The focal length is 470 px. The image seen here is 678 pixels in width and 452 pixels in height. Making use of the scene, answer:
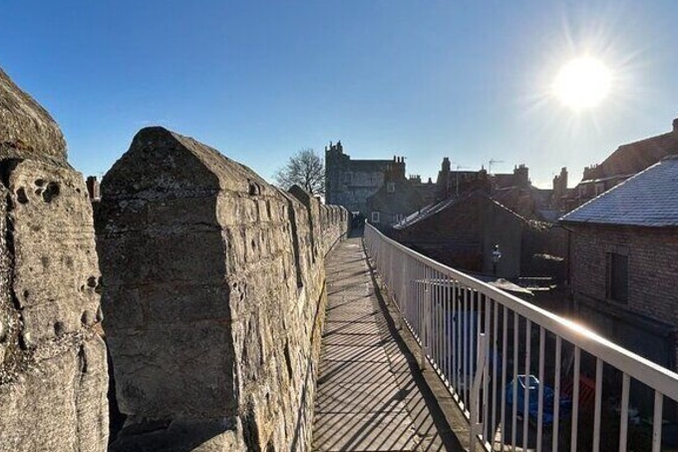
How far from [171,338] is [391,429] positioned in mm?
2289

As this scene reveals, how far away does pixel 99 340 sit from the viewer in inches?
42.0

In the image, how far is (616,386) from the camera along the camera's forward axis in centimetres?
1579

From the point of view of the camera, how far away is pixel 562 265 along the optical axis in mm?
27608

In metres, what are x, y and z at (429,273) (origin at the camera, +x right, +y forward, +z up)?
(0.87, 4.57, -0.47)

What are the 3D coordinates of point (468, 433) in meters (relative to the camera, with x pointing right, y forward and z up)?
(0.92, 3.33, -1.48)

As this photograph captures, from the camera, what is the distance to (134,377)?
1785mm

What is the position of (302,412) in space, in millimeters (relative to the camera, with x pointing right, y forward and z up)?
(-247, 3155, -1264)

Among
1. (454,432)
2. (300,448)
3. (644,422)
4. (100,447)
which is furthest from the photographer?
(644,422)

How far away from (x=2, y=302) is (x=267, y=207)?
1.94 meters

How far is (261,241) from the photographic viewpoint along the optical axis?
8.09 ft

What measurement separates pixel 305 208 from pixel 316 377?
201 cm

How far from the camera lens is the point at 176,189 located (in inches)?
68.6

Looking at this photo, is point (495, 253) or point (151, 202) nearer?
point (151, 202)

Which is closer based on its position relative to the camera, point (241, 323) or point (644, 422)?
point (241, 323)

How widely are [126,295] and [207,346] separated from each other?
358 millimetres

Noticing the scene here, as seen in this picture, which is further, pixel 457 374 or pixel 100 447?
pixel 457 374

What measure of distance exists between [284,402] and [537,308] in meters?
1.42

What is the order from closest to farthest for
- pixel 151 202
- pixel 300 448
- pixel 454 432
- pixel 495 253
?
pixel 151 202, pixel 300 448, pixel 454 432, pixel 495 253

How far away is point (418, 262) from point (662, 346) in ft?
43.0

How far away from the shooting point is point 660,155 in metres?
32.8

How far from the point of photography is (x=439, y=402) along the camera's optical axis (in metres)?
3.85

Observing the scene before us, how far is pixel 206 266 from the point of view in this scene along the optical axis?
1735mm
